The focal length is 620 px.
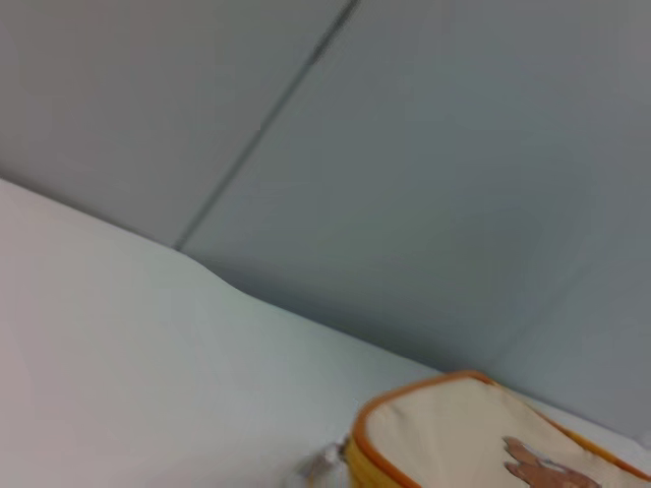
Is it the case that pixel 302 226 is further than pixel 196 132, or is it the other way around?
pixel 302 226

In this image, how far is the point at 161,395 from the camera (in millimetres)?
325

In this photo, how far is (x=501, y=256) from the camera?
59.3 cm

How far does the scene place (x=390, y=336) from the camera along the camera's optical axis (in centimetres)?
59.5

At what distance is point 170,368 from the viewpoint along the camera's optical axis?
347mm

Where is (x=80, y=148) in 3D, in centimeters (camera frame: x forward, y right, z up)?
(39.5, -15.0, 6.2)

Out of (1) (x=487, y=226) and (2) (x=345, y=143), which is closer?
(2) (x=345, y=143)

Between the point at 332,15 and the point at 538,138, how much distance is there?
225 mm

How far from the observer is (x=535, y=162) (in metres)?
0.54

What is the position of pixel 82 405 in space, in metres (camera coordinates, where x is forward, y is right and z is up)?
(0.287, -0.108, -0.073)

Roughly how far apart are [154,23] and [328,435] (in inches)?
10.71

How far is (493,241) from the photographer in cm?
57.7

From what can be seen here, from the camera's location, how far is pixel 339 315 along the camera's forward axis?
1.822 ft

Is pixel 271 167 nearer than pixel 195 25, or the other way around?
pixel 195 25

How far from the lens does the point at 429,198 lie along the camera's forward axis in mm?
520

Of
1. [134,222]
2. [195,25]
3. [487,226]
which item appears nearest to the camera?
[195,25]

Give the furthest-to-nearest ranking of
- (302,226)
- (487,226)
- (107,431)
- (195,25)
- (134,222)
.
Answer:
(487,226)
(302,226)
(134,222)
(195,25)
(107,431)

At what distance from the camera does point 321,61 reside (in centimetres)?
42.0

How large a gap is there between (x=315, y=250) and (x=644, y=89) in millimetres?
321

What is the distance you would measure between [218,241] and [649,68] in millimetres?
393

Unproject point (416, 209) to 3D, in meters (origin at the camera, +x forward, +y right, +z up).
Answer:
(0.522, 0.082, 0.031)

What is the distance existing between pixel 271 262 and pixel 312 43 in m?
0.17

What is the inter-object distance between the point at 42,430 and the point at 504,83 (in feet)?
1.31
